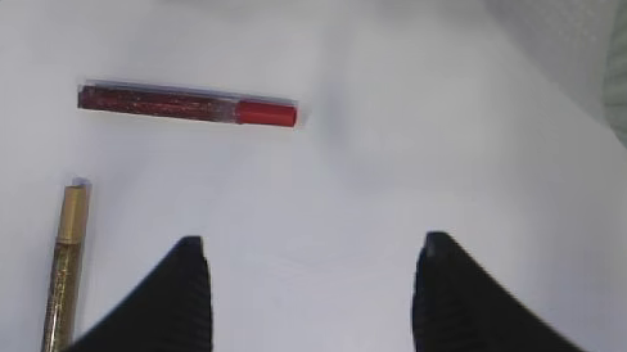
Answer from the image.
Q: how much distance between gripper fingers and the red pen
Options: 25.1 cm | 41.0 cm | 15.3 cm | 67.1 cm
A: 25.1 cm
